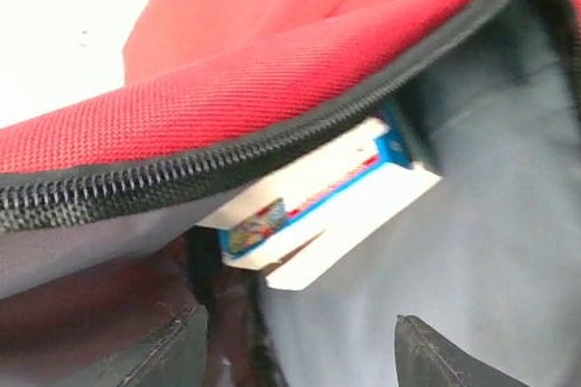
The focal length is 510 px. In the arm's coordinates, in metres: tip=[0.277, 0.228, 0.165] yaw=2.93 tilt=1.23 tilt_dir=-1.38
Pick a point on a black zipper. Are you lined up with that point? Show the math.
Black zipper: at (81, 196)
Going straight down, the gripper lands at: (528, 337)
Offset right in the picture ≈ -0.009 m
Offset up in the picture ≈ 0.029 m
Picture right, in the arm's axes = (cos(yaw), sin(yaw)) = (cos(2.93), sin(2.93)) = (-0.978, 0.210)
Picture up, in the arm's axes = (-sin(yaw), cos(yaw)) = (-0.210, -0.978)
Move = offset right × picture right + offset up × picture up = -0.009 × (-0.978, 0.210) + 0.029 × (-0.210, -0.978) = (0.003, -0.030) m
New position = tip + move = (0.277, 0.228) + (0.003, -0.030) = (0.280, 0.198) m
Distance to move = √(0.003² + (-0.030)²) = 0.030 m
Lined up (within 0.02 m)? 0.030 ≥ 0.02, so no
